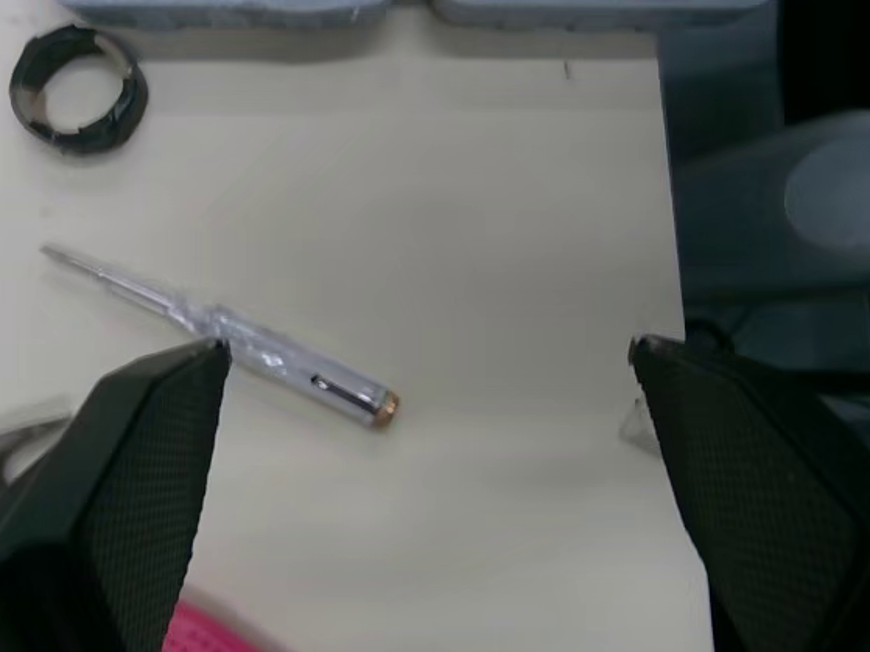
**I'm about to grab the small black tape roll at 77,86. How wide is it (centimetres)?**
4.4 centimeters

